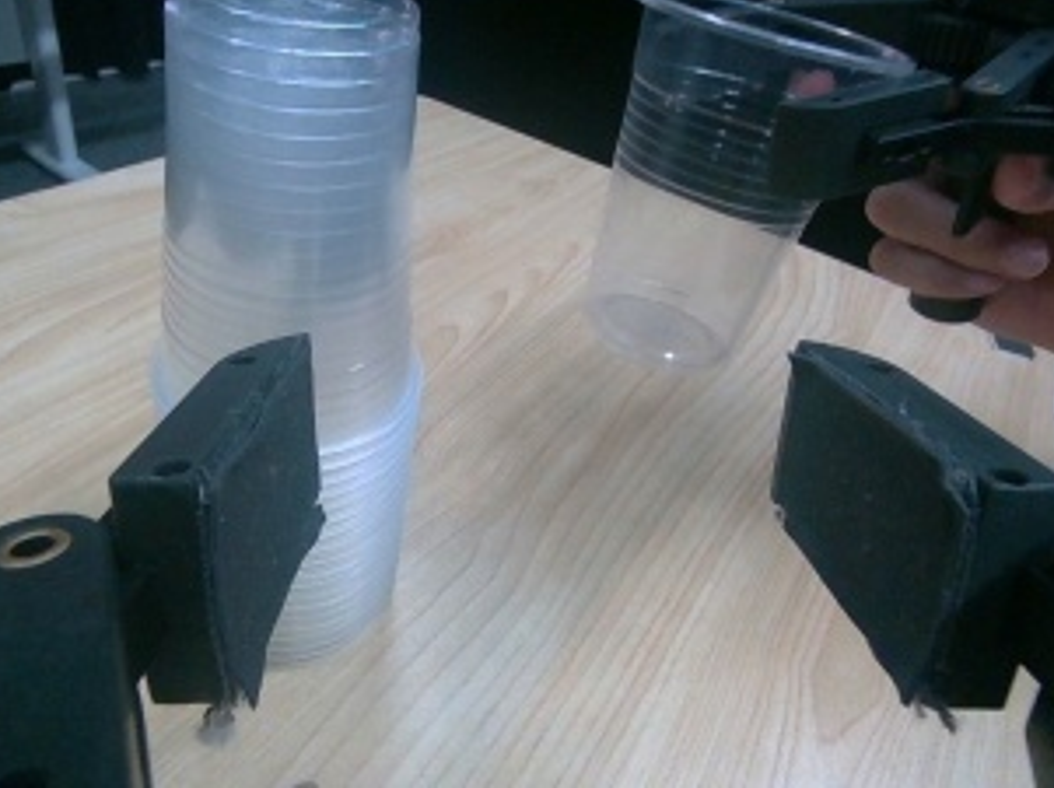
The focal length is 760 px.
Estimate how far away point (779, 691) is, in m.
0.252
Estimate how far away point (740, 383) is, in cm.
39.4
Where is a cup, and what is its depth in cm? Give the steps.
Location: (698, 236)
Endpoints: (718, 364), (778, 11)
Apparent size = sqrt((778 - 718)**2 + (364 - 11)**2) = 358 px
True size ~ 10.4 cm
Distance from the camera = focal length * true size / apparent size = 760 * 10.4 / 358 = 22.1 cm
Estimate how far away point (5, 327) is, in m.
0.340
